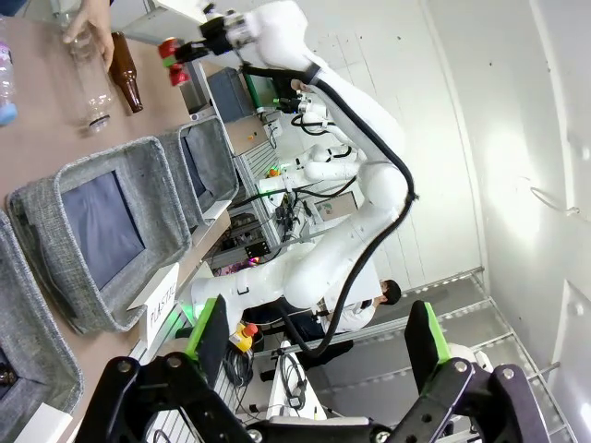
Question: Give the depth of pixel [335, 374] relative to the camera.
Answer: about 3116mm

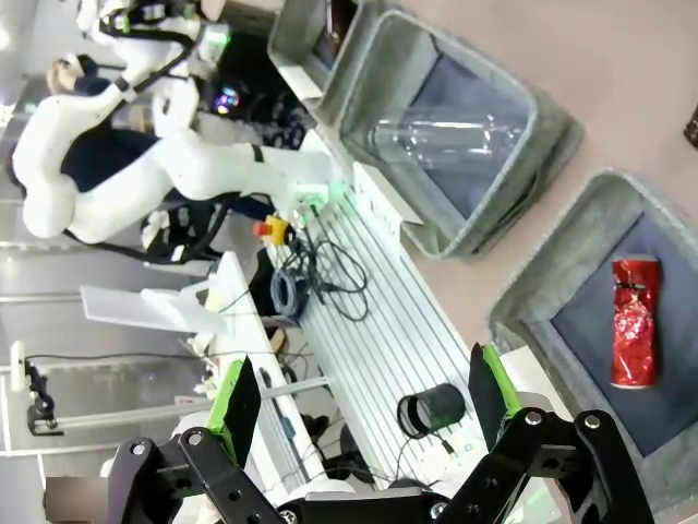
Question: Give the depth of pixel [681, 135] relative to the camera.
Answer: about 286mm

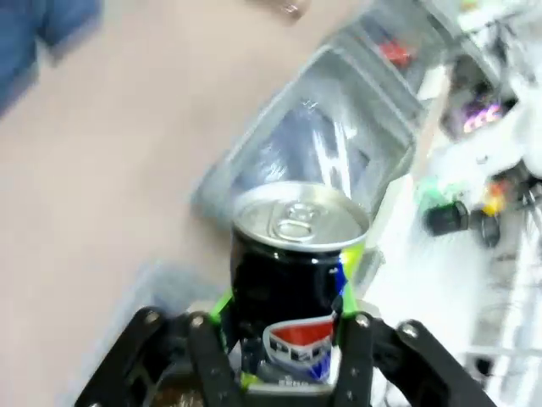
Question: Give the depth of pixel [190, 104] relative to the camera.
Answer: about 426mm

